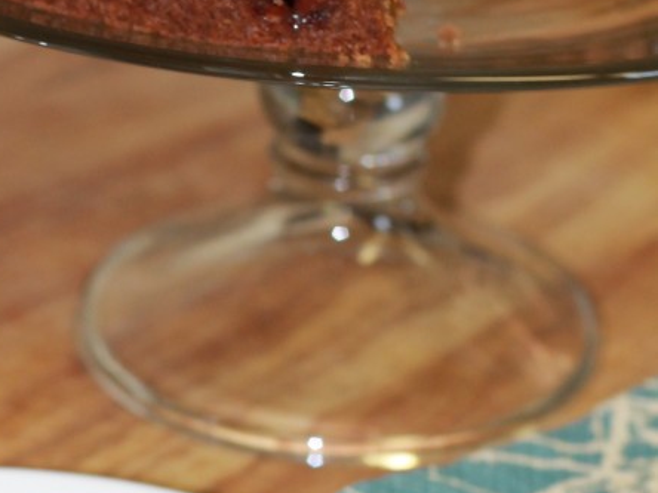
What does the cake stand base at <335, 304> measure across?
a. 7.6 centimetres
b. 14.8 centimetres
b

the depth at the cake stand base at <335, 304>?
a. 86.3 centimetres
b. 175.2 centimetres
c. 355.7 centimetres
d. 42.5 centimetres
a

